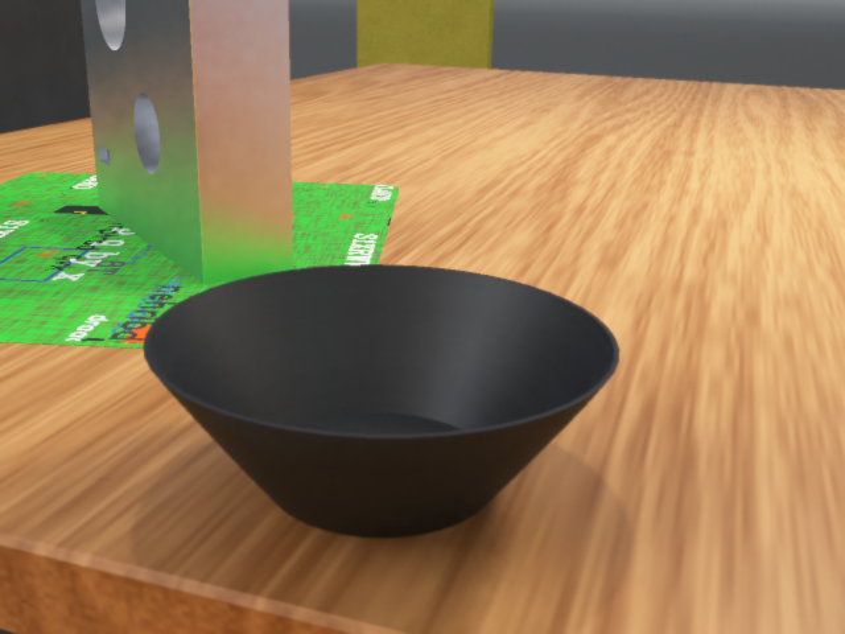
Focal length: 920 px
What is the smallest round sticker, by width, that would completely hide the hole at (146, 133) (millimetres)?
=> 39
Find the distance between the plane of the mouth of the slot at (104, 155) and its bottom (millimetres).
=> 5
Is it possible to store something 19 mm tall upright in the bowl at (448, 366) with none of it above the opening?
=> yes
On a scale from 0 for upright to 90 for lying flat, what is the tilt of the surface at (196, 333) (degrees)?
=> 33
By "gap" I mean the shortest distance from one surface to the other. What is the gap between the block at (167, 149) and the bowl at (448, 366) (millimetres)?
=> 124
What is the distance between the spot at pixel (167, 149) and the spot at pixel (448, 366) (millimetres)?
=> 206
